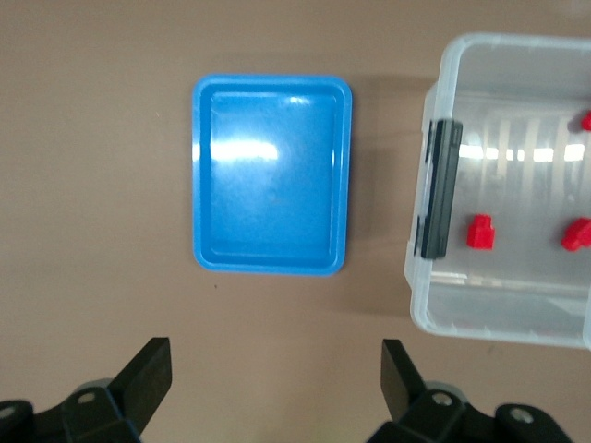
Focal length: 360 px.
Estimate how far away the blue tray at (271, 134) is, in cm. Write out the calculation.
True size ≈ 33.0 cm
Opposite edges: (269, 272), (272, 76)
Apparent size = √((272 - 269)² + (272 - 76)²) = 196 px
Depth = focal length × true size / apparent size = 360 × 33.0 / 196 = 60.6 cm
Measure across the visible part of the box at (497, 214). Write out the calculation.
True size ≈ 39.1 cm
Opposite edges: (497, 34), (497, 339)
Apparent size = 339 - 34 = 305 px
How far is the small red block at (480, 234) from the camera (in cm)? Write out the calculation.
True size ≈ 5.9 cm
Opposite edges: (480, 214), (480, 249)
Apparent size = 249 - 214 = 35 px
Depth = focal length × true size / apparent size = 360 × 5.9 / 35 = 60.7 cm
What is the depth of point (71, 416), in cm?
9.8
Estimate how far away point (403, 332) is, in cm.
66.0
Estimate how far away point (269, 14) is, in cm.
59.3
